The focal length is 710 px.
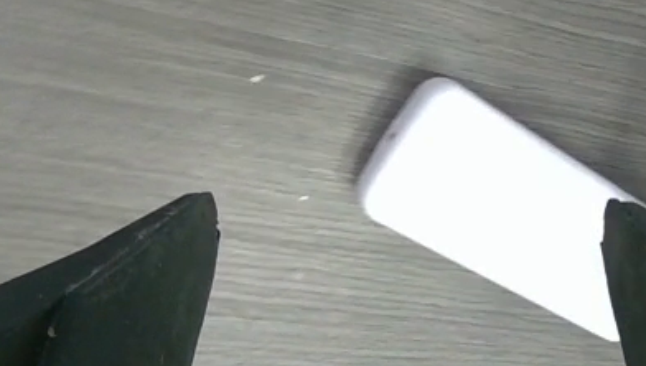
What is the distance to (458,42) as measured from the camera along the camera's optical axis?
0.24 m

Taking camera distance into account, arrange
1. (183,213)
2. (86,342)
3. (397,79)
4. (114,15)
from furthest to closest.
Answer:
(397,79)
(114,15)
(183,213)
(86,342)

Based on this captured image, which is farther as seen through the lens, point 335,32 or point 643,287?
point 335,32

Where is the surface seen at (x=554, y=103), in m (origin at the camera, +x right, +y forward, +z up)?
(0.087, 0.257, 0.030)

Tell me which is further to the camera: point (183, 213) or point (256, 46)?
point (256, 46)

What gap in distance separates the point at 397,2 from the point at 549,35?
0.192 ft

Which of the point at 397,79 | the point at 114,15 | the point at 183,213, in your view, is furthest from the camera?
the point at 397,79

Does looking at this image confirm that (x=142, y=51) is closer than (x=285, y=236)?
Yes

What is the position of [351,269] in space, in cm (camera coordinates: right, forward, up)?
(1.2, 26.8, -3.2)

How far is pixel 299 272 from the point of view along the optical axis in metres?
0.27

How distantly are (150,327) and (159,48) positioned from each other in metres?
0.13

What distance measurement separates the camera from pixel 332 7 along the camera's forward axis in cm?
23.3

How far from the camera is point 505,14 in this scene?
24.2 cm

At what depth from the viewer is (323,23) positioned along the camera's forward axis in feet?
0.77

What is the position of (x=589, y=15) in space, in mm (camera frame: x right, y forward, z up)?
(98, 247, 61)

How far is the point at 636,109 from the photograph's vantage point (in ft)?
0.86

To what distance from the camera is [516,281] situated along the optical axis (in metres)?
0.26

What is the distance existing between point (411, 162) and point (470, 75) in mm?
41

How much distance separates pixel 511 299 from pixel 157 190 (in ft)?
0.47

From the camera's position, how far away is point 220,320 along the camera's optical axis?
26.7 cm

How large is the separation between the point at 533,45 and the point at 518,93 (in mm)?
18

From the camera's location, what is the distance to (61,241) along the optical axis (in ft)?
0.81

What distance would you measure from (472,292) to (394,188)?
0.07m
